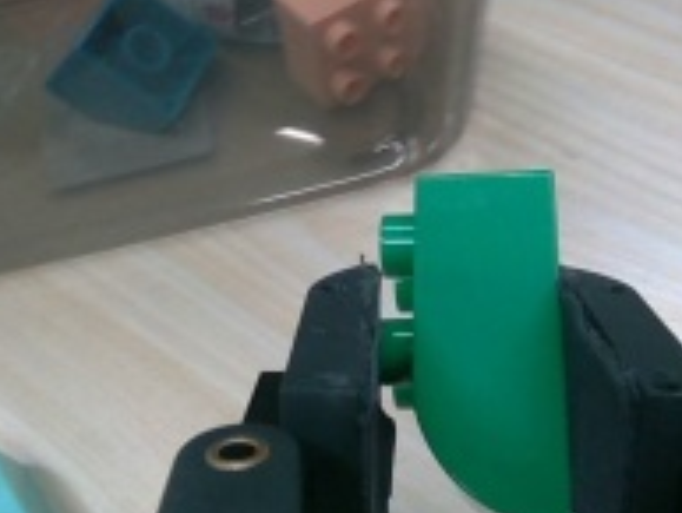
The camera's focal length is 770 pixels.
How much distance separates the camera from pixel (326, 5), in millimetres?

207 mm.

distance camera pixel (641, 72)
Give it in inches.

9.0 in.

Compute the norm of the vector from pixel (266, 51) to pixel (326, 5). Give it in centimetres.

4.1 cm.

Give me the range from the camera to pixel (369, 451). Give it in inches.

3.0 in.

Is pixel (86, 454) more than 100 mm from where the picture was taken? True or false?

True.

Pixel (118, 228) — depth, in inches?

8.6 in.

